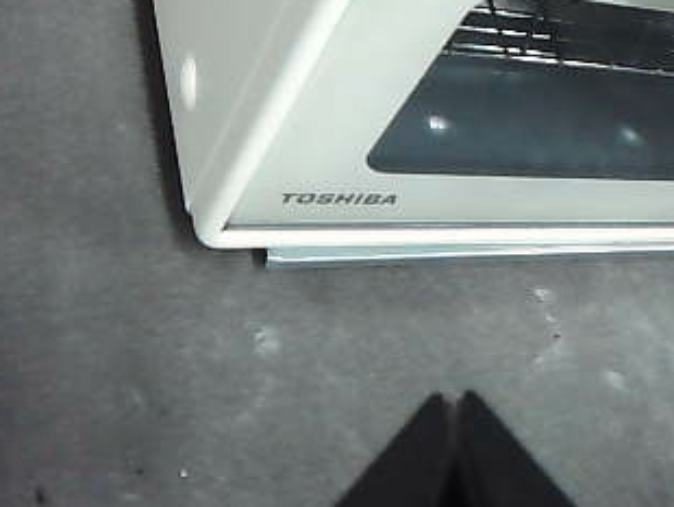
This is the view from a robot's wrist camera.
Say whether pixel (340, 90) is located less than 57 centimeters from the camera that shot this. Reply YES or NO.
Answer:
YES
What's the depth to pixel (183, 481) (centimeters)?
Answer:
31.6 centimeters
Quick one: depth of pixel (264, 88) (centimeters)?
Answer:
26.5 centimeters
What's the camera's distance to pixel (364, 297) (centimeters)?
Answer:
37.2 centimeters
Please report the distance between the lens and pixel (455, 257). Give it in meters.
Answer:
0.396 meters
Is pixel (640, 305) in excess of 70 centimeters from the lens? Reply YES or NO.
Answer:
NO
